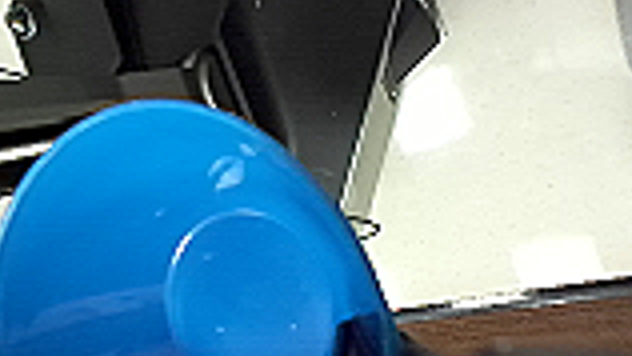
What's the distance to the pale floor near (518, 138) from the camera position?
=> Approximately 67.6 centimetres
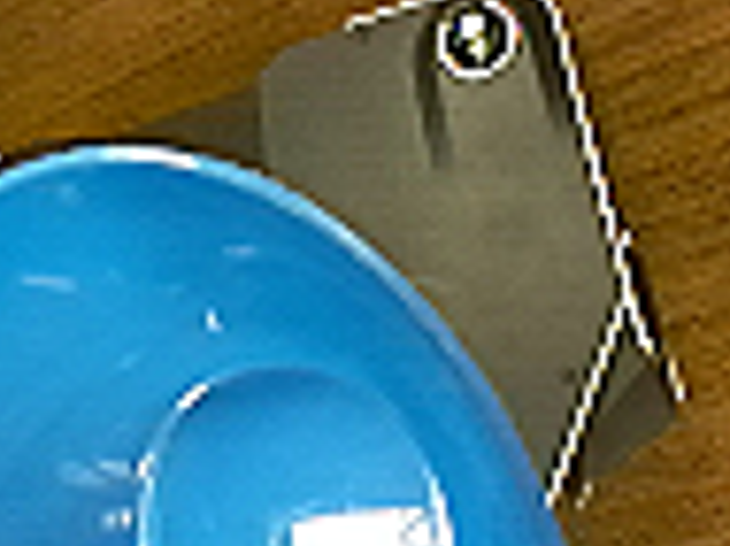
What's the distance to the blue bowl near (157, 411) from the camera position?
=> Approximately 18.9 centimetres
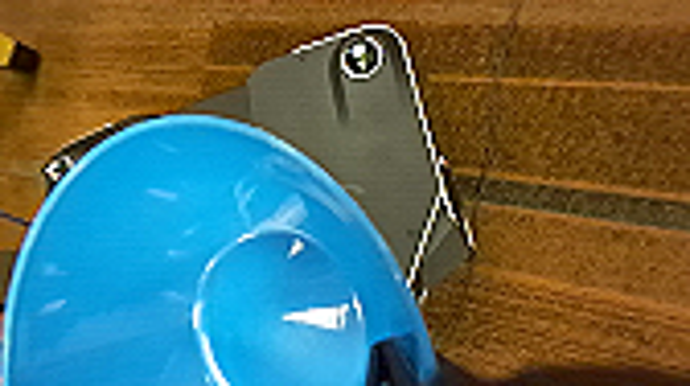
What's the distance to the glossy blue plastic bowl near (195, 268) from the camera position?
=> Approximately 18.1 centimetres
